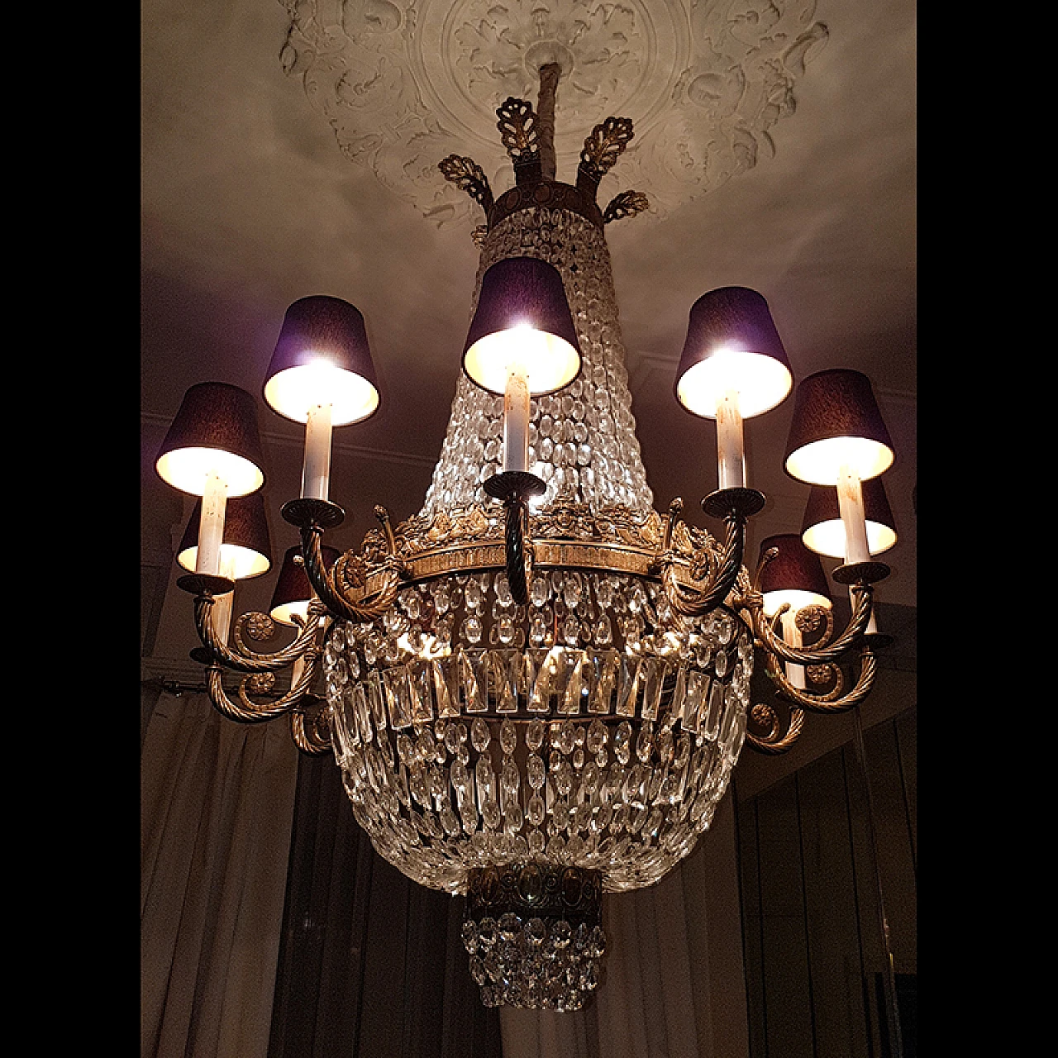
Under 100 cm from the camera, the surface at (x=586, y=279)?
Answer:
no
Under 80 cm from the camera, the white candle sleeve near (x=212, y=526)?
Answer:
no
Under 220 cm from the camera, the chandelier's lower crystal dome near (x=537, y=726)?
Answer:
yes
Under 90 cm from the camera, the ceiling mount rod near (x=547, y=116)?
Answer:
no
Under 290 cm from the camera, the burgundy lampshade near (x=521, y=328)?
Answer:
yes
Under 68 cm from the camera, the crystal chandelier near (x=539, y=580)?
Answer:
no
